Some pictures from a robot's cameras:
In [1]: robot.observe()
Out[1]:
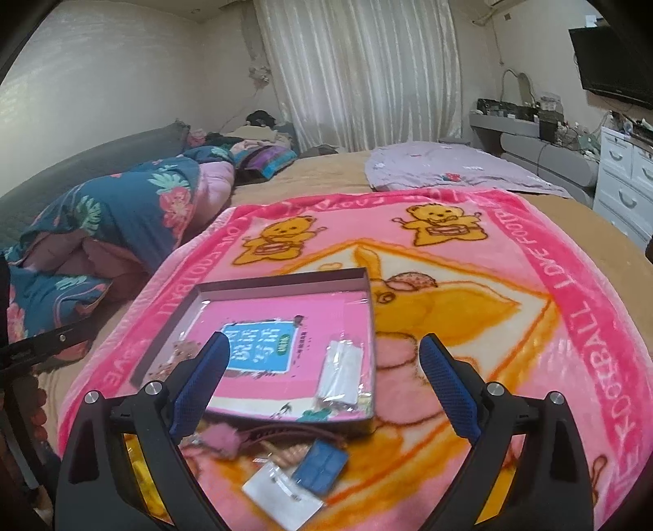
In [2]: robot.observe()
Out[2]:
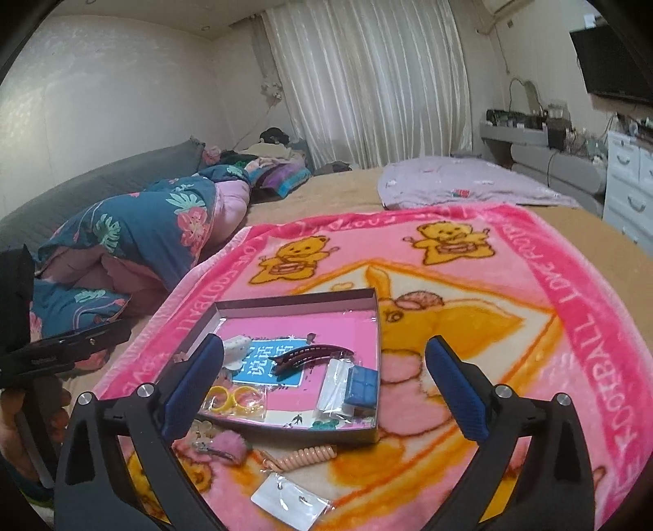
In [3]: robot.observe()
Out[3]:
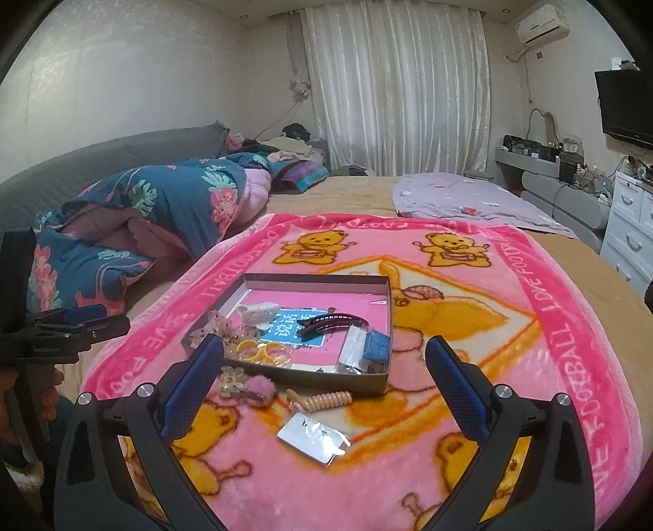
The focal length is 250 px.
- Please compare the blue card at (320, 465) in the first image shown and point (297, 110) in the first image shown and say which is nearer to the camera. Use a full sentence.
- The nearer to the camera, of the blue card at (320, 465) in the first image shown and point (297, 110) in the first image shown, is the blue card at (320, 465) in the first image shown.
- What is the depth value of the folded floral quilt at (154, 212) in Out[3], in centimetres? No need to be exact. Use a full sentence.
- The z-distance from the camera to the folded floral quilt at (154, 212) in Out[3] is 53 cm.
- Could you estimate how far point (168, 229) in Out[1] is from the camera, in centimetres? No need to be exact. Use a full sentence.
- The estimated depth of point (168, 229) in Out[1] from the camera is 55 cm.
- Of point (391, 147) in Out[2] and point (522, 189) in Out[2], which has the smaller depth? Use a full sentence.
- In the comparison between point (391, 147) in Out[2] and point (522, 189) in Out[2], the closer to the camera is point (522, 189) in Out[2].
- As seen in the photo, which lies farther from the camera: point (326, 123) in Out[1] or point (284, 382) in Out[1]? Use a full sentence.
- Checking point (326, 123) in Out[1] against point (284, 382) in Out[1], the farther from the camera turns out to be point (326, 123) in Out[1].
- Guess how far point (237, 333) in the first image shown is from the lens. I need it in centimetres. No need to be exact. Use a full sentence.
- Relative to the camera, point (237, 333) in the first image shown sits at a depth of 34 cm.
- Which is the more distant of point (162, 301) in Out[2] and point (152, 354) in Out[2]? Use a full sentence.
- Comparing point (152, 354) in Out[2] and point (162, 301) in Out[2], the more distant object is point (162, 301) in Out[2].
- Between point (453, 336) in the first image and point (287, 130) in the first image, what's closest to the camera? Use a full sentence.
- Point (453, 336) in the first image and point (287, 130) in the first image differ in depth, and the closer of them is point (453, 336) in the first image.
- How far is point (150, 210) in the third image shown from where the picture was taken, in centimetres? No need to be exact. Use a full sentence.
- From where the picture was taken, point (150, 210) in the third image shown is about 51 cm away.
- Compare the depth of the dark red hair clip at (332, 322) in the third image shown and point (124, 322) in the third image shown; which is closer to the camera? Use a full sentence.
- Looking at the dark red hair clip at (332, 322) in the third image shown and point (124, 322) in the third image shown, what sits nearer the lens is point (124, 322) in the third image shown.
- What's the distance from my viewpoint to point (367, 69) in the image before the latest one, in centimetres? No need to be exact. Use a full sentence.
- From where the picture was taken, point (367, 69) in the image before the latest one is about 197 cm away.
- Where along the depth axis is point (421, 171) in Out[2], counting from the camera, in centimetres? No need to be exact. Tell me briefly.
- Point (421, 171) in Out[2] sits 123 cm from the camera.
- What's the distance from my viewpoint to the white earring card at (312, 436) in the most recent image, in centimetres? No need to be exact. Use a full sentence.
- Relative to the camera, the white earring card at (312, 436) in the most recent image sits at a depth of 22 cm.
